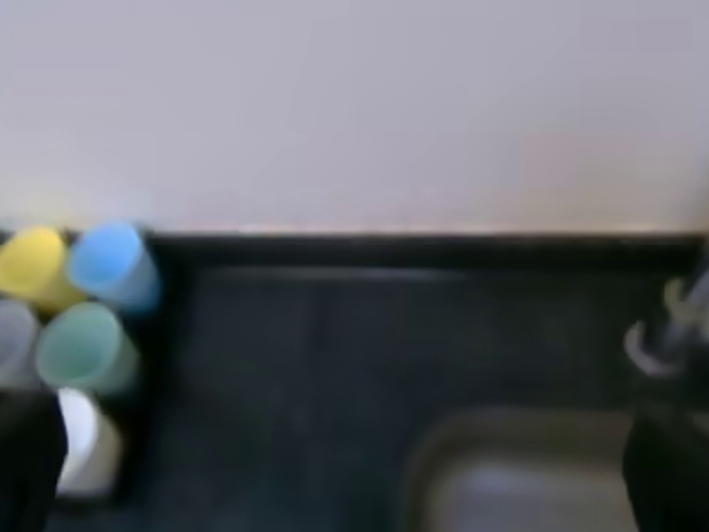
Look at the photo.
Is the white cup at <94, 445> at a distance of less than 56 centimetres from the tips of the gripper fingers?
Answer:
Yes
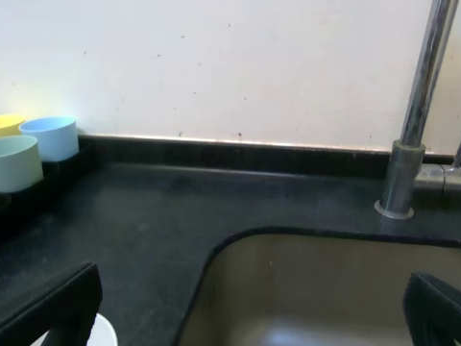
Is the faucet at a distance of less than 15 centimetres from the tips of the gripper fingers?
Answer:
No
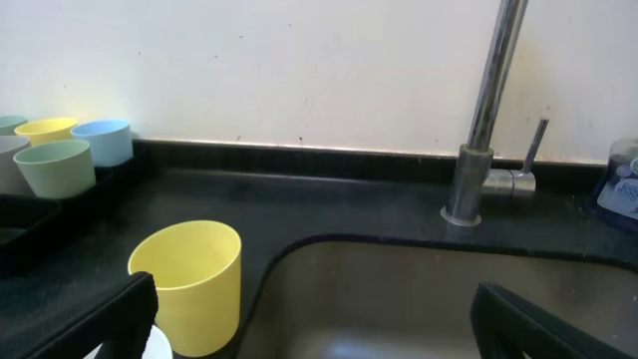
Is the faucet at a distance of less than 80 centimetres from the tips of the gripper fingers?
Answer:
Yes
